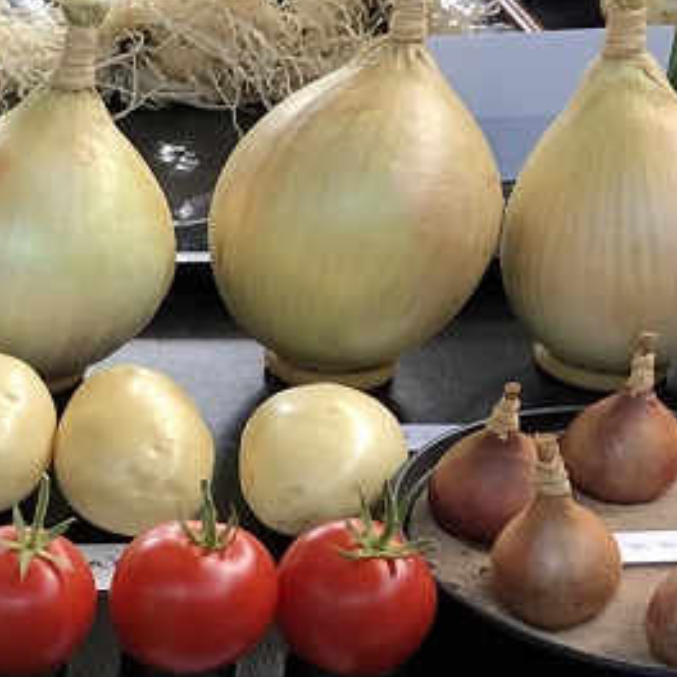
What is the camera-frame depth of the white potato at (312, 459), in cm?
92.3
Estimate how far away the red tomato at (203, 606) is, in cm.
78.8
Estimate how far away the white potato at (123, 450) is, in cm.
91.2
